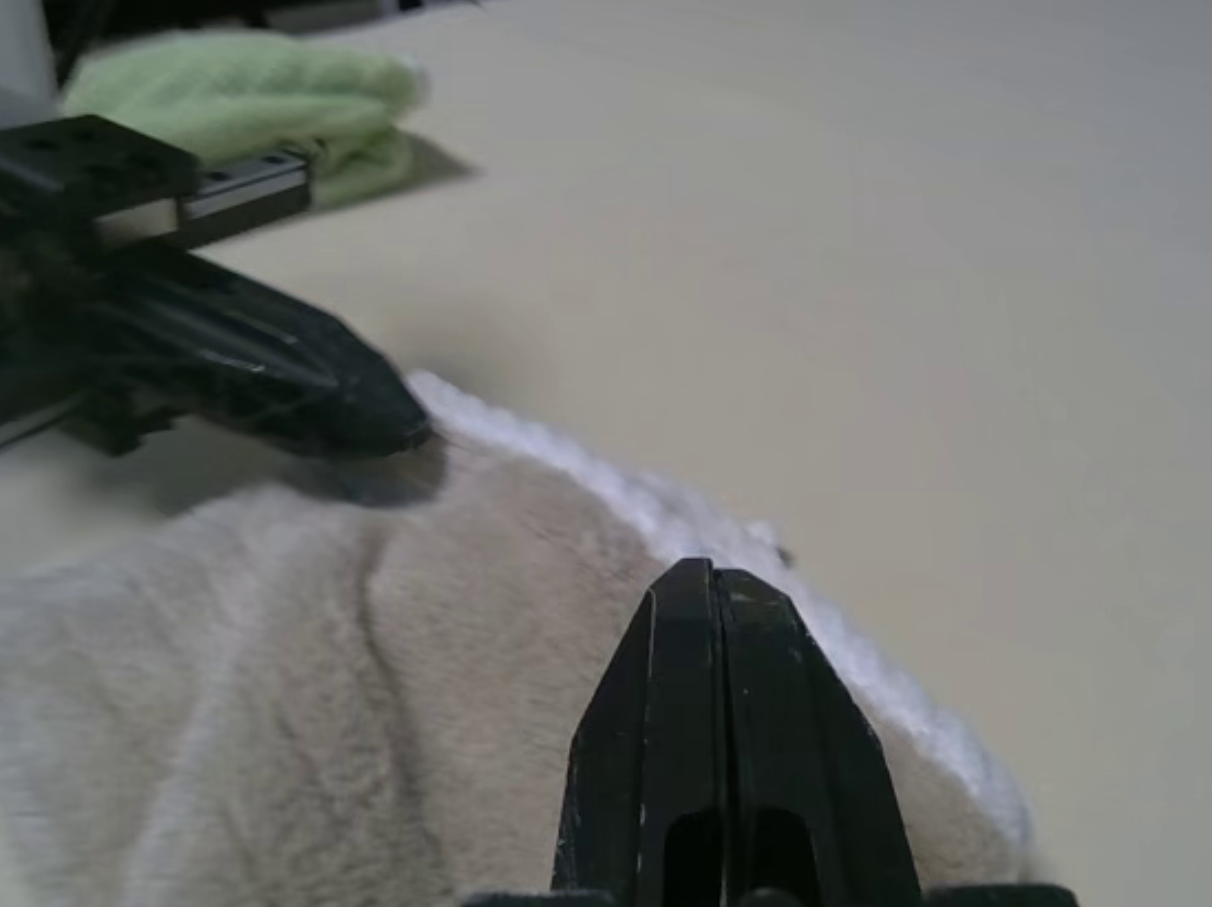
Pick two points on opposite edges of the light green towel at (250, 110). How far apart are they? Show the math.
Real size ~ 14.7 cm
Edge pixels: (78, 75), (411, 143)
Size in pixels = sqrt((411 - 78)**2 + (143 - 75)**2) = 340 px
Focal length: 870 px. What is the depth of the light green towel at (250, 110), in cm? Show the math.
Depth = focal length * real size / size in pixels = 870 * 14.7 / 340 = 37.6 cm
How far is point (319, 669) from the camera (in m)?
0.153
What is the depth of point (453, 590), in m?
0.168
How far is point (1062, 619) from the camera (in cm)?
21.2
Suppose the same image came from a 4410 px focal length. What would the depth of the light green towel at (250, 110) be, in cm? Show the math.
Depth = focal length * real size / size in pixels = 4410 * 14.7 / 340 = 190.7 cm
